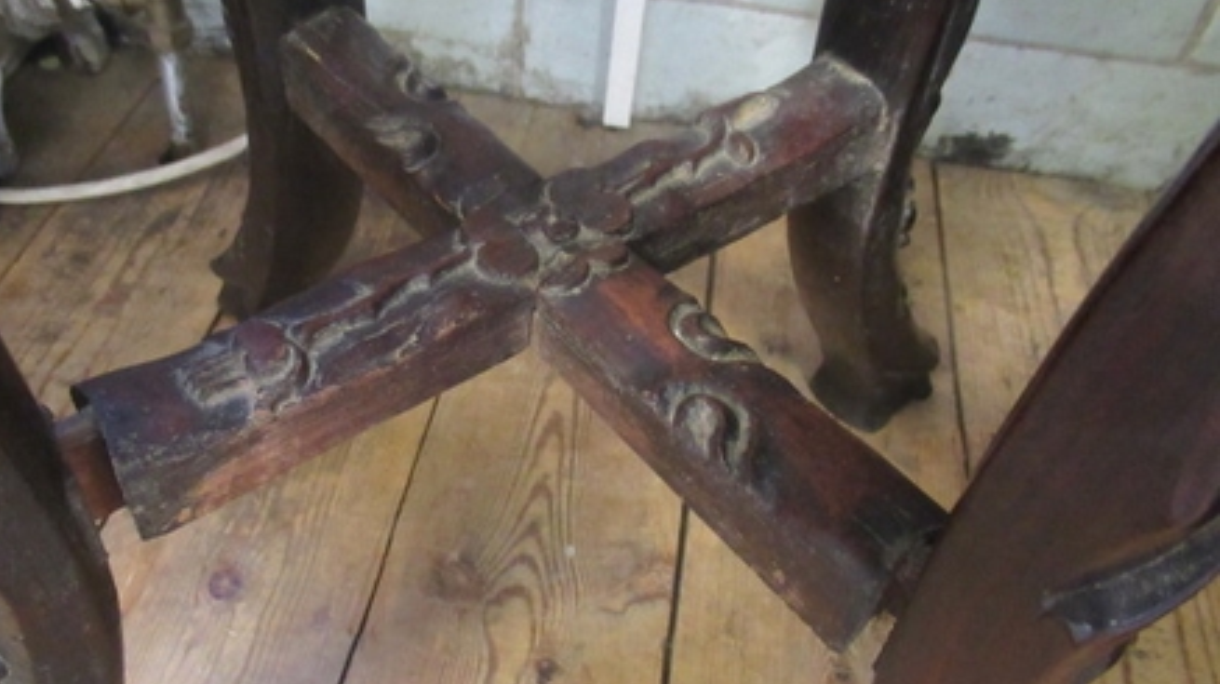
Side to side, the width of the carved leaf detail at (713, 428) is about 21 mm.
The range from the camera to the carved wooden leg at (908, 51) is 718 mm.
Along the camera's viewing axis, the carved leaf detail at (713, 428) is 598 mm out.
